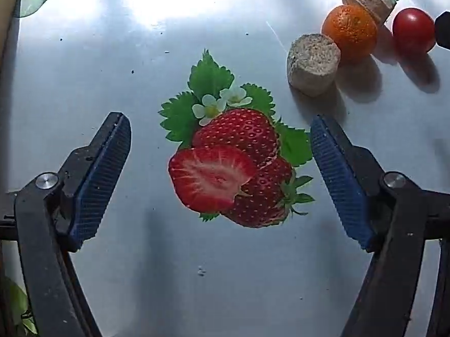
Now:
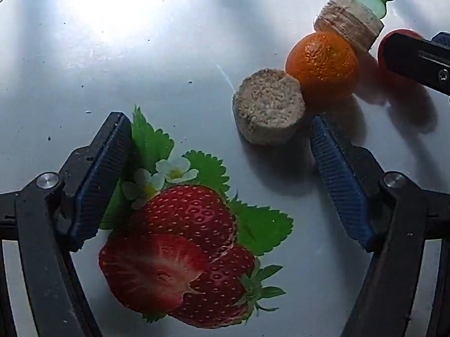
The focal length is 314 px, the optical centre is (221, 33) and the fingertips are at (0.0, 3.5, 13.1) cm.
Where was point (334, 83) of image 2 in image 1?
[358, 44]
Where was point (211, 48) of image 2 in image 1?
[262, 10]
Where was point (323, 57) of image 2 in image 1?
[349, 23]
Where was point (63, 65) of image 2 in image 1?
[143, 17]
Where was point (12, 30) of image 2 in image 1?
out of view
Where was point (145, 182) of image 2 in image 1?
[211, 105]
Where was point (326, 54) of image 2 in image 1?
[351, 22]
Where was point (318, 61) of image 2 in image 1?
[345, 26]
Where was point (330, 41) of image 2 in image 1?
[355, 12]
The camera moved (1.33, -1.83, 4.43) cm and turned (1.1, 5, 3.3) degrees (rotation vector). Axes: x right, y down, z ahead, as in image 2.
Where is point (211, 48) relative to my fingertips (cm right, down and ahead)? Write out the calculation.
Same point in image 1: (262, 10)
Lens distortion: small
Corrected for the turn = (262, 10) rotated by (-1.1, -5, -3.3) degrees = (233, 15)
Disparity in y = 15 - 48 = -33 px
Pixels from centre = 15 - 33 = -18 px
Depth = (focal length · move down - pixels from centre · move ahead) / disparity = (314 · (-1.83) - (-18) · 4.43) / (-33) = (-574.62 - (-79.74)) / (-33) = -494.88 / (-33) = 15.0 cm
Right of the camera = (x - centre x) · depth / focal length = (211 - 221) · 15.0 / 314 = -0.5 cm
Down from the camera = (y - centre y) · depth / focal length = (48 - 33) · 15.0 / 314 = 0.7 cm
From the fingertips = (right, down, depth) - fingertips = (-0.5, 0.7, 15.0) - (0.0, 3.5, 13.1) = (-0.5, -2.8, 1.9) cm
Between the fingers? no
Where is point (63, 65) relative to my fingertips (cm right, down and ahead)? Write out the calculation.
Same point in image 1: (143, 17)
Lens distortion: too large to triangulate
Depth by eye ≈ 13.9 cm
Right of the camera ≈ -7.7 cm
Down from the camera ≈ 1.5 cm
From the fingertips = (right, down, depth) - fingertips = (-7.7, 1.5, 13.9) - (0.0, 3.5, 13.1) = (-7.7, -2.0, 0.8) cm
Between the fingers? no
